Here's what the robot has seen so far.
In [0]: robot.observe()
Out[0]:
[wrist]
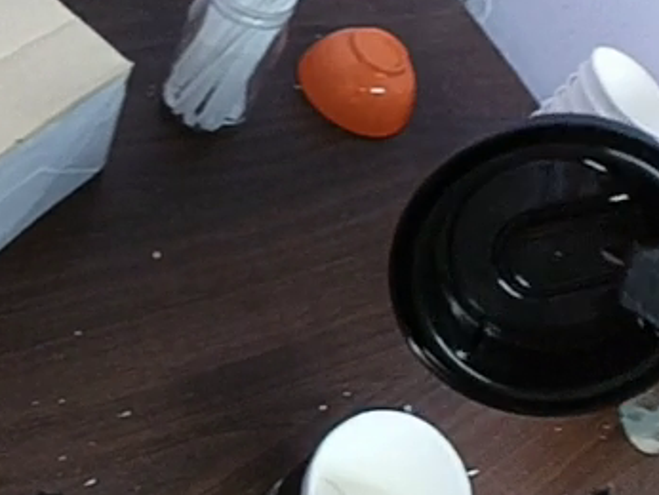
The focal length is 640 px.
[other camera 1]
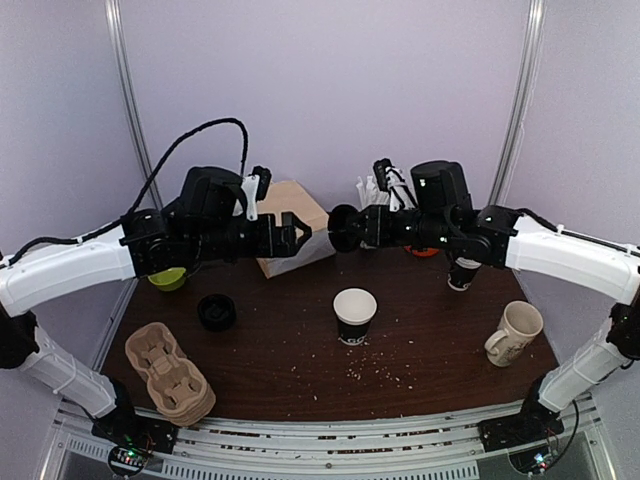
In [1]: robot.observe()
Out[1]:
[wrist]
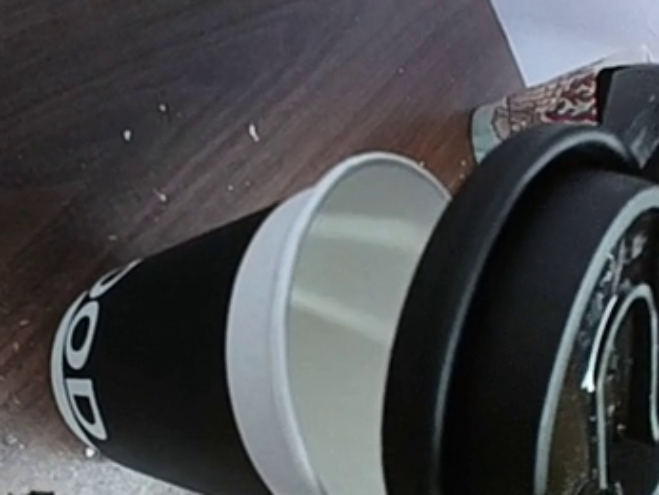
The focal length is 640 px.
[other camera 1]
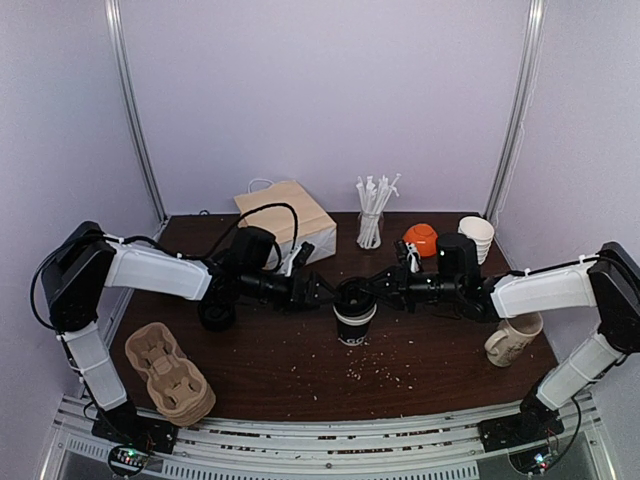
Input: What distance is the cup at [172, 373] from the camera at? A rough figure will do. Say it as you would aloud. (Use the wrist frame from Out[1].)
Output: one hundred thirty millimetres
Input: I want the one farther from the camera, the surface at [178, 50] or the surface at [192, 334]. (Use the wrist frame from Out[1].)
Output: the surface at [178, 50]
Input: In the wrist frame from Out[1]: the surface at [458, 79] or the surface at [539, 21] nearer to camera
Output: the surface at [458, 79]
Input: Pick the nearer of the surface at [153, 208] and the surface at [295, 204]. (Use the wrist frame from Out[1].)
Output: the surface at [295, 204]
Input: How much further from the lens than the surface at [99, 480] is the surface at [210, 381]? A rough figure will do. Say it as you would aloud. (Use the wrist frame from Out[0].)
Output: sixty-one millimetres
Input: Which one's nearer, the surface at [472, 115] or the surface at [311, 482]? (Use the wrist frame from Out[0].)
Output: the surface at [311, 482]
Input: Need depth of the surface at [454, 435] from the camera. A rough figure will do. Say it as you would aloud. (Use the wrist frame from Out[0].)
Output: four hundred fifty-two millimetres
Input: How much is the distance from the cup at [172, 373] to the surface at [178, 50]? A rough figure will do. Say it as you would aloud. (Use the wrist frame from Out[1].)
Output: one hundred fifty-six millimetres
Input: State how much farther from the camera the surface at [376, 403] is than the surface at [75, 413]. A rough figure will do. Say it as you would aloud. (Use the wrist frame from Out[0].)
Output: ninety-one millimetres
